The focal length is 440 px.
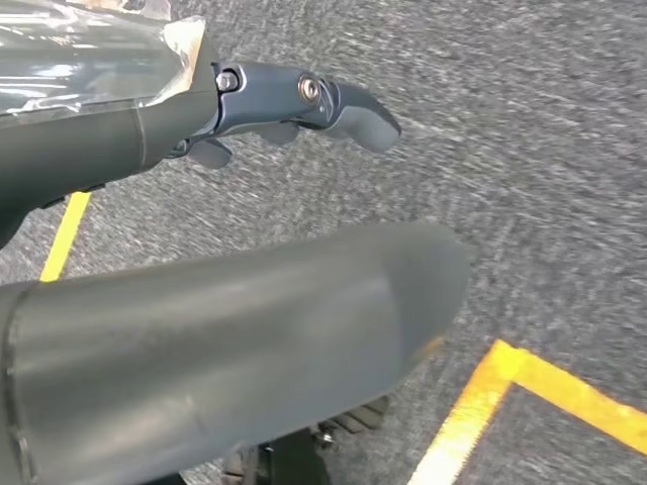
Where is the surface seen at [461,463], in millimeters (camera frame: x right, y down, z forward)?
(87, 140, 280)

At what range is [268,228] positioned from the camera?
0.313 meters

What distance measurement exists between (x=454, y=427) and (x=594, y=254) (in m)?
0.135

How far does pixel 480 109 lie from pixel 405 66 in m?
0.056

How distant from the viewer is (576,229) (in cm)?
26.7

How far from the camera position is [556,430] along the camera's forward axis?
0.881 ft

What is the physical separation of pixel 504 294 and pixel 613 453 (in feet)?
0.348

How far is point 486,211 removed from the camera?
0.279 meters

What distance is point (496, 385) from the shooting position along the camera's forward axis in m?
0.276

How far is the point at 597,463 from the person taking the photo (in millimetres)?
263

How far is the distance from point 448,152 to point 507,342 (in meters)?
0.123

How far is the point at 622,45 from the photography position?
0.263 m

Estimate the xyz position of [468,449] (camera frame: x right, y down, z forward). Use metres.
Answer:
(0.091, 0.130, 0.280)

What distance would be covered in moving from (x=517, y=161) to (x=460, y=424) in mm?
168

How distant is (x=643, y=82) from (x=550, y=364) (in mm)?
169

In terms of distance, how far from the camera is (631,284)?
260mm

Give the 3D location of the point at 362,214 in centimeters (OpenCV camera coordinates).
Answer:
(2.6, -1.9, 29.9)

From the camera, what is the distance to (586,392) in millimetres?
265
